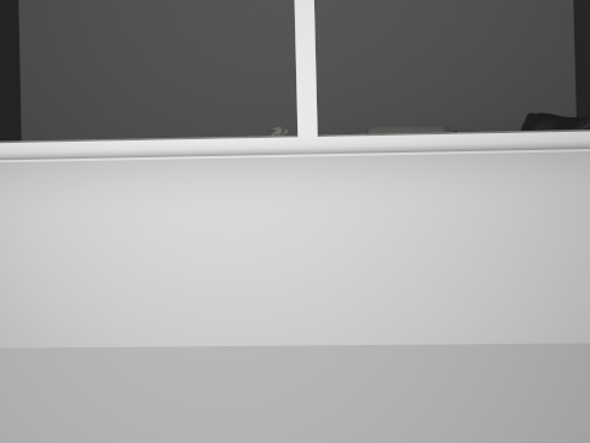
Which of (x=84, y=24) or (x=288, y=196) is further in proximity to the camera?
(x=84, y=24)

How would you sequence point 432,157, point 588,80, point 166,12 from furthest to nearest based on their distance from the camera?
point 588,80, point 166,12, point 432,157

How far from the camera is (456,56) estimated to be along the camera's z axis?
993 cm

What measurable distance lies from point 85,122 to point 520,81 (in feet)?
13.5

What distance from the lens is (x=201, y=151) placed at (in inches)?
172

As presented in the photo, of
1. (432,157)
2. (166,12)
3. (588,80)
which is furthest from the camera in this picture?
(588,80)

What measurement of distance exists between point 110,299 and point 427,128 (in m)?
4.36

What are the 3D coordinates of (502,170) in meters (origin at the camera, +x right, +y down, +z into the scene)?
(0.90, -0.23, 4.70)

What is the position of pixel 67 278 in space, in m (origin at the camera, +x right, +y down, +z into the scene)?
(-1.01, 0.26, 4.75)

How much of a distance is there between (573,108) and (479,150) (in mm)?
6096

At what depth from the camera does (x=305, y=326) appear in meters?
4.79

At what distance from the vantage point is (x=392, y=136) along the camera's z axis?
4356 mm

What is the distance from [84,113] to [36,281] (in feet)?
17.9

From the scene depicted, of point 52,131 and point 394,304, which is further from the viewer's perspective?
point 52,131

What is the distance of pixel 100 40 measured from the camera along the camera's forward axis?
9.88 m

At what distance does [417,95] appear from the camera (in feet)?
32.8

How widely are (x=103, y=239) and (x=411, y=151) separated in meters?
1.43

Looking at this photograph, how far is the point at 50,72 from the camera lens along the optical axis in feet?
32.5

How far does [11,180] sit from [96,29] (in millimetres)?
5467

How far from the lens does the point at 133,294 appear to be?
15.6 feet

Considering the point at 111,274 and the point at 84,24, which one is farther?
the point at 84,24

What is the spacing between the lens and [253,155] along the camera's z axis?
14.3ft

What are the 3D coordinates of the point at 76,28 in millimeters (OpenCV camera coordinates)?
(-2065, -1805, 9860)
